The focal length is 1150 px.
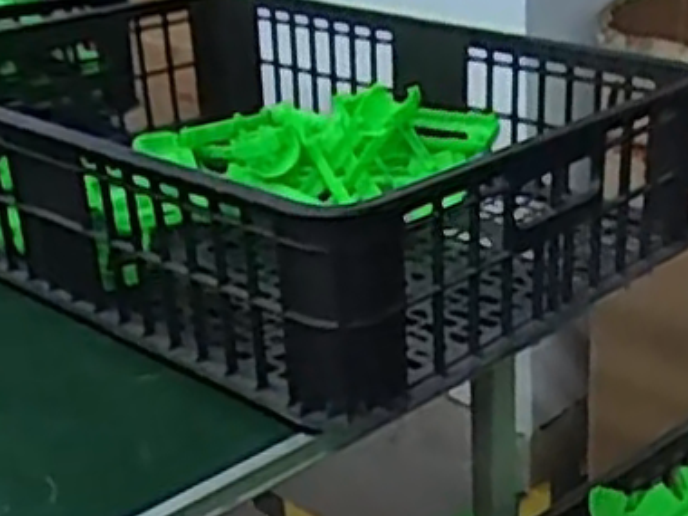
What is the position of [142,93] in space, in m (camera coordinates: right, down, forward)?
(-0.212, -0.174, 1.247)

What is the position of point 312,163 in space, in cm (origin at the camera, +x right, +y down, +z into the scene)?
(-2.6, -8.0, 98.5)

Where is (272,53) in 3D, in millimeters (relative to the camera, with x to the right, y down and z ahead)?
(-77, -222, 1266)

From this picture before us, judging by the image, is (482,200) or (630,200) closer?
(482,200)

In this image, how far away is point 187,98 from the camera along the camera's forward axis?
1294 mm

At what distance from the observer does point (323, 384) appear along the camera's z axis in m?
0.65

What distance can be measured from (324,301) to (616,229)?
0.30 metres

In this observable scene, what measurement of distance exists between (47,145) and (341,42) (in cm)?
44.5

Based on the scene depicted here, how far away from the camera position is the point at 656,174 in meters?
0.83

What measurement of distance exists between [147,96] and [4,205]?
39.4 centimetres

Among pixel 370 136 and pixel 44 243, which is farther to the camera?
pixel 370 136

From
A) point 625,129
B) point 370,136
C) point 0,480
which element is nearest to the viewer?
point 0,480

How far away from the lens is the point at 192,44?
3.992 feet

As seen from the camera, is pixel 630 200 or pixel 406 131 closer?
pixel 630 200

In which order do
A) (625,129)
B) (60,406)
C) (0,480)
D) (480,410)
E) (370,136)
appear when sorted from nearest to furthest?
(0,480), (60,406), (625,129), (480,410), (370,136)

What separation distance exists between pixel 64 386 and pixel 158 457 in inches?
4.62

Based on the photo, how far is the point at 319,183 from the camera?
3.099 ft

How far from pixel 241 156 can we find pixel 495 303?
301 millimetres

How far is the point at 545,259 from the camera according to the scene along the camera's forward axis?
78.3 centimetres

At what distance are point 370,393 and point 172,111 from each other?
2.377 ft

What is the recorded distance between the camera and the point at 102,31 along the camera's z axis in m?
1.14

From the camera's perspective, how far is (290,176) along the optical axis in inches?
37.75

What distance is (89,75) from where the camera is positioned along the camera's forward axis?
46.38 inches
